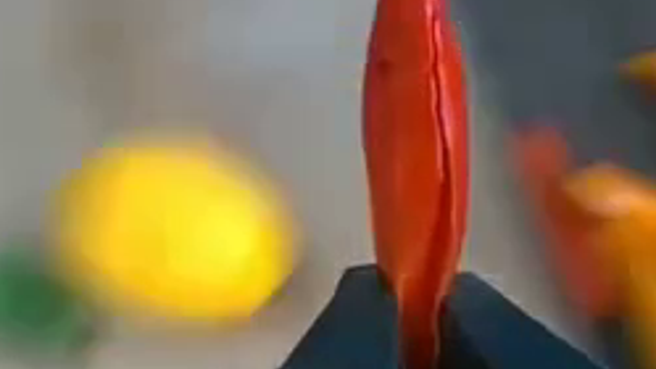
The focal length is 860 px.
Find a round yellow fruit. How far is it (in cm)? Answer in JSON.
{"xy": [167, 214], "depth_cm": 22.1}
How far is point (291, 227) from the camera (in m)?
0.263
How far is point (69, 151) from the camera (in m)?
0.281
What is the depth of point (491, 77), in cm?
26.6
